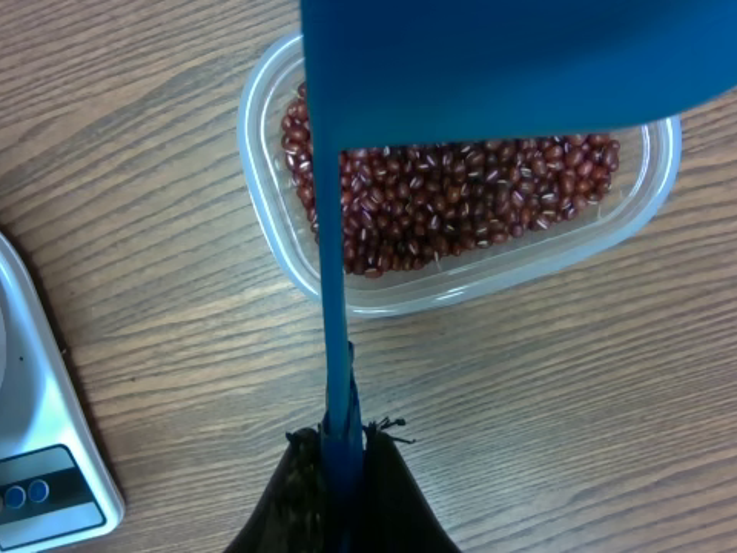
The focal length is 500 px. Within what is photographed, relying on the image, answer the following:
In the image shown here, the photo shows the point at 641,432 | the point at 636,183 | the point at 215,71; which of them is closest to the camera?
the point at 636,183

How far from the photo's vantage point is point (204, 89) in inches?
10.05

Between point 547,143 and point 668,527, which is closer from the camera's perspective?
point 547,143

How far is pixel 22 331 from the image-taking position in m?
0.25

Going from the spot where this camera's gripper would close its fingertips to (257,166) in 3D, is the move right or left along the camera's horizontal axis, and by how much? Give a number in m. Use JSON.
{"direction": "left", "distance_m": 0.041}

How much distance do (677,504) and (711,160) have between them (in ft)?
0.62

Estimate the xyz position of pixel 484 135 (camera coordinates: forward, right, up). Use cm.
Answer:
(19.9, 4.6, 5.6)

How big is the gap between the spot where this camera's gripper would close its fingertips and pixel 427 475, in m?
0.21

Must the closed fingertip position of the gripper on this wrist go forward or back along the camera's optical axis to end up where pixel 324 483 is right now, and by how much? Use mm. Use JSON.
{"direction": "back", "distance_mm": 24}

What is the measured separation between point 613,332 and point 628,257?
4.1 cm

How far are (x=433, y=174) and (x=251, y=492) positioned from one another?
208 millimetres

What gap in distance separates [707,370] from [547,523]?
0.12m

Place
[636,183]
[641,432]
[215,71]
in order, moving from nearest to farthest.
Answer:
[636,183] < [215,71] < [641,432]

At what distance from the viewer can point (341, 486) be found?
7.2cm

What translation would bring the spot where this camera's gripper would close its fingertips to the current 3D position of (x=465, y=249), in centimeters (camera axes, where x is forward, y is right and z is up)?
(12.5, 4.5, 4.6)

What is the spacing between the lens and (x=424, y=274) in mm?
222

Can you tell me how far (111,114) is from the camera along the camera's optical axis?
25.8cm

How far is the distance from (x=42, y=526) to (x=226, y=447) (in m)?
0.11

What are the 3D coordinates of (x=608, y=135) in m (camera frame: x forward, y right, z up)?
(0.209, 0.100, 0.059)

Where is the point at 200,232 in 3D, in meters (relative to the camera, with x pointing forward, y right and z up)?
(0.266, -0.090, 0.024)

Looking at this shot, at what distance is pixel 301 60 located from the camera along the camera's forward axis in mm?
191

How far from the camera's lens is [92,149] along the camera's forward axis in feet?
0.86

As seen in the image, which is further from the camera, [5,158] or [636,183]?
[5,158]

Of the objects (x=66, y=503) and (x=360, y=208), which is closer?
(x=360, y=208)

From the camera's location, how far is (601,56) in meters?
0.20

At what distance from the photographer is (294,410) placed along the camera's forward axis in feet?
0.92

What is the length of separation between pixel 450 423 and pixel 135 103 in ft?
0.79
